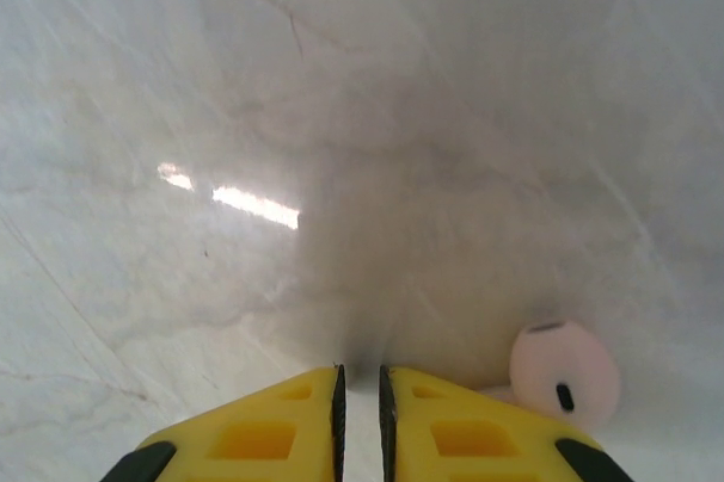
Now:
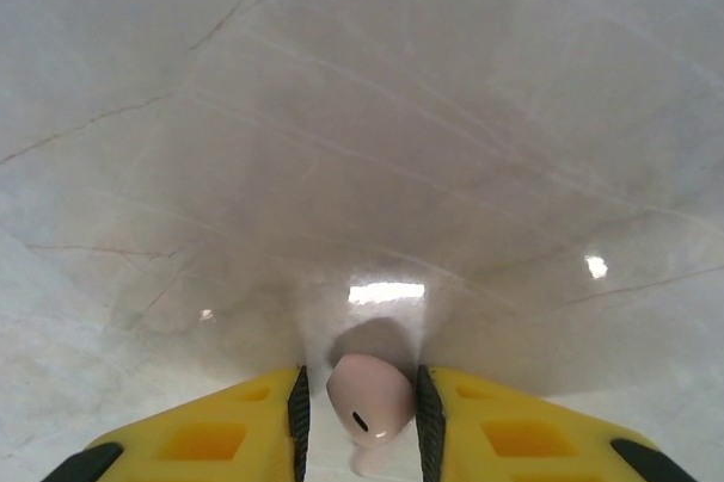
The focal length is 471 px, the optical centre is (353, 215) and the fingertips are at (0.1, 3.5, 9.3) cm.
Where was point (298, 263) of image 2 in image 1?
[491, 133]
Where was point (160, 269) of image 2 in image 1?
[326, 62]
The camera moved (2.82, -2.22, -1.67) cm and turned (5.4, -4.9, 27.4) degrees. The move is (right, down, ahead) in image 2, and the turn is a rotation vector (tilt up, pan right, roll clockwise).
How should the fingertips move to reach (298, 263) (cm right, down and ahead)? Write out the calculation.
Match in image 1: (491, 133)
Lens distortion: small
Corrected for the turn = (491, 133) rotated by (-5.4, 4.9, -27.4) degrees = (488, 111)
Shift in x = 488 − 298 = 190 px
Pixels from centre = 488 − 353 = 135 px
Depth = (focal length × move right − pixels from centre × move ahead) / shift = (471 × 2.82 − 135 × (-1.67)) / 190 = (1328.22 − (-225.45)) / 190 = 1553.67 / 190 = 8.2 cm
Right of the camera = (x − centre x) × depth / focal length = (298 − 353) × 8.2 / 471 = -1.0 cm
Down from the camera = (y − centre y) × depth / focal length = (263 − 215) × 8.2 / 471 = 0.8 cm
From the fingertips = (right, down, depth) − fingertips = (-1.0, 0.8, 8.2) − (0.1, 3.5, 9.3) = (-1.1, -2.7, -1.1) cm
Would the fingertips close on that exact spot? no
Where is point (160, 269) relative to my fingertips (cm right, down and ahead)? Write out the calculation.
Match in image 1: (326, 62)
Lens distortion: small
Corrected for the turn = (326, 62) rotated by (-5.4, 4.9, -27.4) degrees = (310, 128)
Shift in x = 310 − 160 = 150 px
Pixels from centre = 310 − 353 = -43 px
Depth = (focal length × move right − pixels from centre × move ahead) / shift = (471 × 2.82 − (-43) × (-1.67)) / 150 = (1328.22 − 71.81) / 150 = 1256.41 / 150 = 8.4 cm
Right of the camera = (x − centre x) × depth / focal length = (160 − 353) × 8.4 / 471 = -3.4 cm
Down from the camera = (y − centre y) × depth / focal length = (269 − 215) × 8.4 / 471 = 1.0 cm
From the fingertips = (right, down, depth) − fingertips = (-3.4, 1.0, 8.4) − (0.1, 3.5, 9.3) = (-3.5, -2.5, -0.9) cm
Would the fingertips close on that exact spot? no
